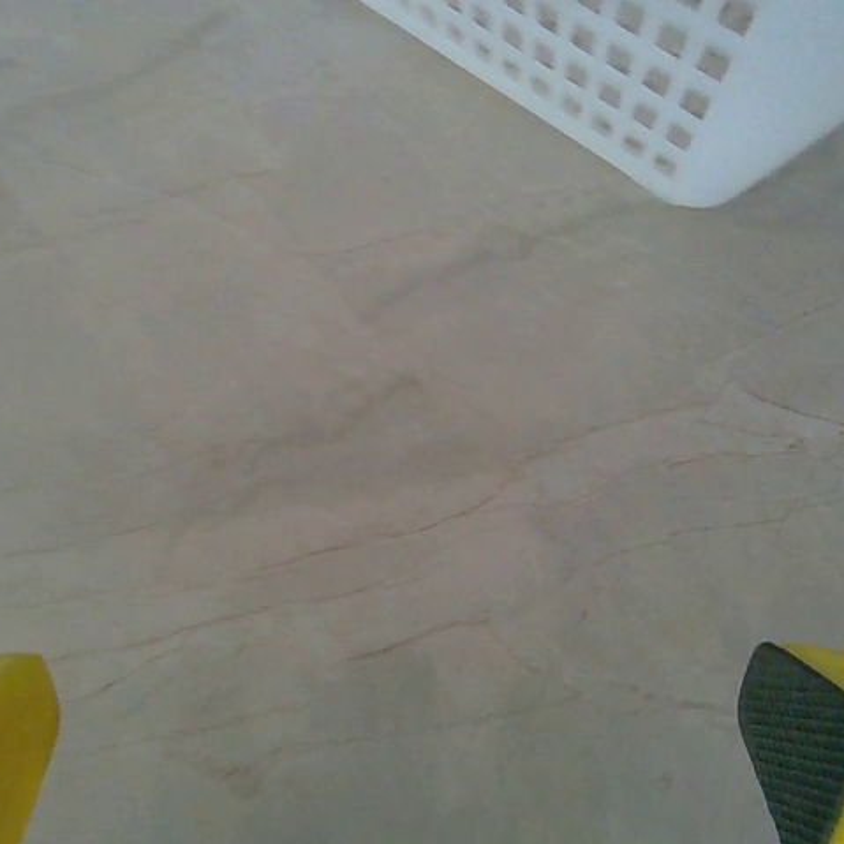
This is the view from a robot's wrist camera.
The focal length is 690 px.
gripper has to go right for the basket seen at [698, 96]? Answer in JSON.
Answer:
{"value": true}
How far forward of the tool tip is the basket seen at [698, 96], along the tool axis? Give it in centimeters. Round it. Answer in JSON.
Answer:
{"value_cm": 12}
